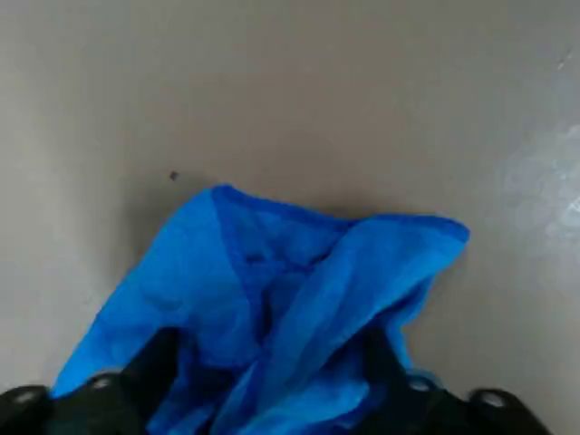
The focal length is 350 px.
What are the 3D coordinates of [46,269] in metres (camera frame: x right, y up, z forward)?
(-0.109, -0.021, 0.156)

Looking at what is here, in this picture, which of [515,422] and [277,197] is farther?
[277,197]

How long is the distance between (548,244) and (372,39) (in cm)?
12.5

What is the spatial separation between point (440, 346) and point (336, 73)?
139 millimetres

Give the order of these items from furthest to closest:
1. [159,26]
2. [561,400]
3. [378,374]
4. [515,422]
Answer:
[561,400] > [159,26] > [378,374] > [515,422]

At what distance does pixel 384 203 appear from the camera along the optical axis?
0.512ft

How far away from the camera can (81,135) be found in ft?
0.469

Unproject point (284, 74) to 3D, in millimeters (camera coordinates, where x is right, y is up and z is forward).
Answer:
(-3, 59, 141)

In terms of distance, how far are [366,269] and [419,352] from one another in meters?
0.077

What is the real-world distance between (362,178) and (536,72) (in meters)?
0.084

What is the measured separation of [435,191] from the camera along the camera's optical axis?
0.156m

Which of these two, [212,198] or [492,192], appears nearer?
[212,198]

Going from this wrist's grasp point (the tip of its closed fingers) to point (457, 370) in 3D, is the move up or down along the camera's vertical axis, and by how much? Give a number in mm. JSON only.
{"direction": "down", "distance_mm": 25}

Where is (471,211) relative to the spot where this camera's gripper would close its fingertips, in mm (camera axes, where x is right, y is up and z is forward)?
(90, 56, 3)

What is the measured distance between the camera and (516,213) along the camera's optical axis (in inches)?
6.30

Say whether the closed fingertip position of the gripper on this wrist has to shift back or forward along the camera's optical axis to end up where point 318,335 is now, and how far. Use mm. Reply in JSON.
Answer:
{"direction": "back", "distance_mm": 32}

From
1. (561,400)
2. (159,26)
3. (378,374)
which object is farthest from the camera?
(561,400)

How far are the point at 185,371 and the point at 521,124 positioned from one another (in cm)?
17.1

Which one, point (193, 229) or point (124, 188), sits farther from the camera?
point (124, 188)

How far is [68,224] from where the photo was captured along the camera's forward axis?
0.151m

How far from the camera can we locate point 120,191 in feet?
0.489

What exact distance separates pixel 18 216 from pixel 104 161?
0.149ft

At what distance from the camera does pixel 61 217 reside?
15.0 cm

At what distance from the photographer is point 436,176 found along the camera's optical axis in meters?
0.154

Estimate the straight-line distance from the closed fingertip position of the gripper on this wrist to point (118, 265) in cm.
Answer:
7.6

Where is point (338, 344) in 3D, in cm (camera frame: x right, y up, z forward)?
(1.6, -4.3, 12.3)

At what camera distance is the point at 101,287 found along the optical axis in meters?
0.159
